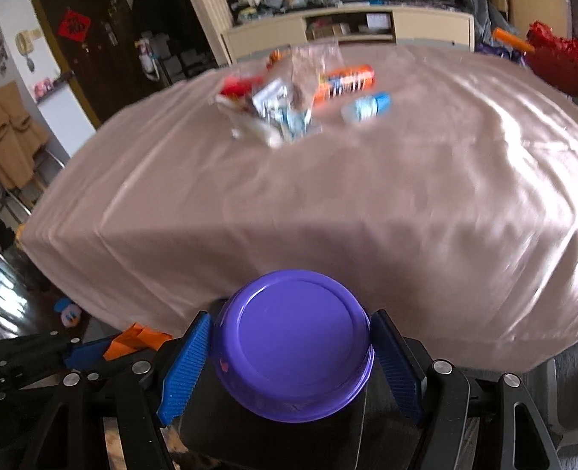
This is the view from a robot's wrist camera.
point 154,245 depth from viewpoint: 20 cm
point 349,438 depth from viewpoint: 18 cm
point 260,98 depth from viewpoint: 23 cm
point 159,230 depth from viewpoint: 19 cm
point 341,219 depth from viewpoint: 15 cm
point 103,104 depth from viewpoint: 147 cm
